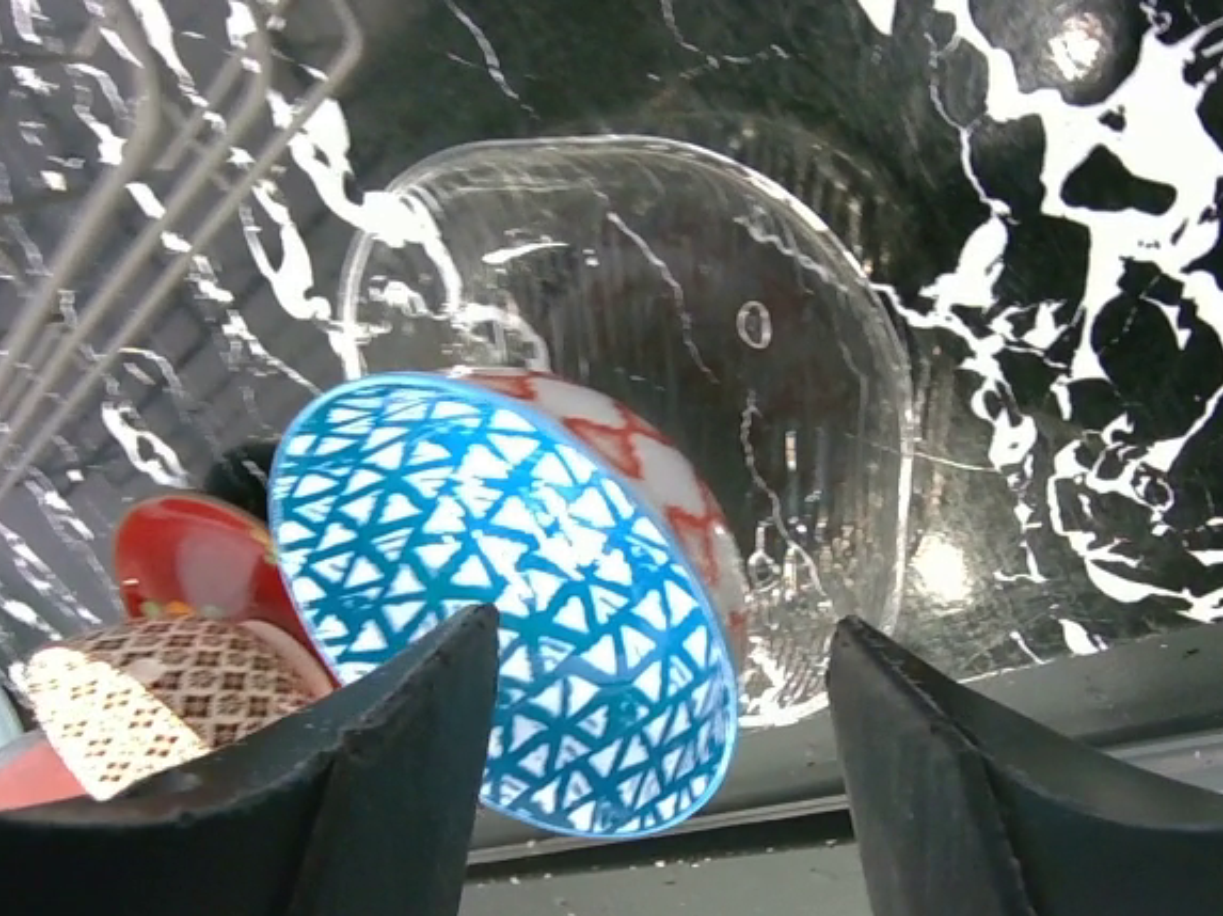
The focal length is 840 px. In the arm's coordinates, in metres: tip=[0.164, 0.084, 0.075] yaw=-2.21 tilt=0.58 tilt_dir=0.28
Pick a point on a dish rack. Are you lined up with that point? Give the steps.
Dish rack: at (137, 122)
Going straight down, the gripper lands at: (785, 480)
Error right in the image ≈ -0.199 m
Error up in the image ≈ 0.071 m
Image right, in the arm's axes = (cos(yaw), sin(yaw)) = (cos(-2.21), sin(-2.21)) = (-0.597, -0.803)
Image up, in the arm's axes = (-sin(yaw), cos(yaw)) = (0.803, -0.597)
Move = error right · image right + error up · image up = -0.199 · (-0.597, -0.803) + 0.071 · (0.803, -0.597) = (0.176, 0.117) m
New position = tip + move = (0.164, 0.084) + (0.176, 0.117) = (0.340, 0.201) m
Distance to move = √(0.176² + 0.117²) = 0.211 m
Lined up (within 0.02 m)? 0.211 ≥ 0.02, so no
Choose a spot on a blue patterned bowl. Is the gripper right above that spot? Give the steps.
Blue patterned bowl: at (427, 496)
Going straight down, the gripper lands at: (785, 480)
Error right in the image ≈ -0.081 m
Error up in the image ≈ -0.008 m
Image right, in the arm's axes = (cos(yaw), sin(yaw)) = (cos(-2.21), sin(-2.21)) = (-0.597, -0.803)
Image up, in the arm's axes = (-sin(yaw), cos(yaw)) = (0.803, -0.597)
Move = error right · image right + error up · image up = -0.081 · (-0.597, -0.803) + (-0.008) · (0.803, -0.597) = (0.042, 0.070) m
New position = tip + move = (0.164, 0.084) + (0.042, 0.070) = (0.206, 0.154) m
Distance to move = √(0.042² + 0.070²) = 0.082 m
Lined up (within 0.02 m)? 0.082 ≥ 0.02, so no
